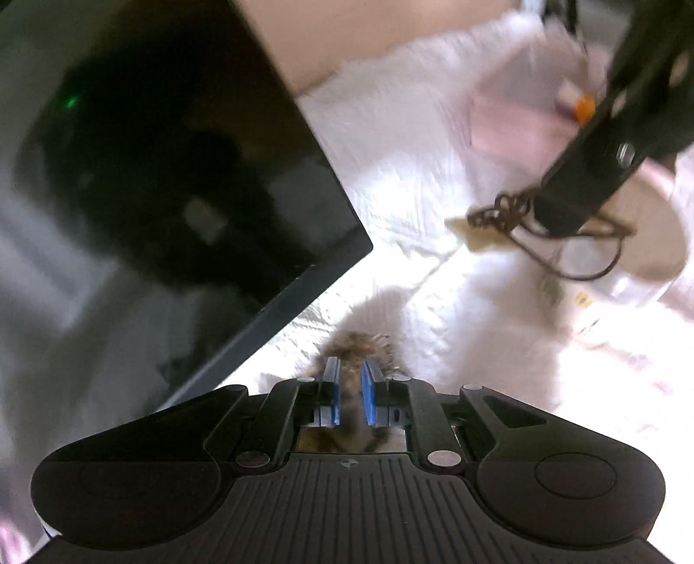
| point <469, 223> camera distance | 10.1 inches |
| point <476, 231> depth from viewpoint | 9.9 inches |
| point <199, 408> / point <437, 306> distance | 7.7 inches |
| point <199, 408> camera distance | 3.0 inches |
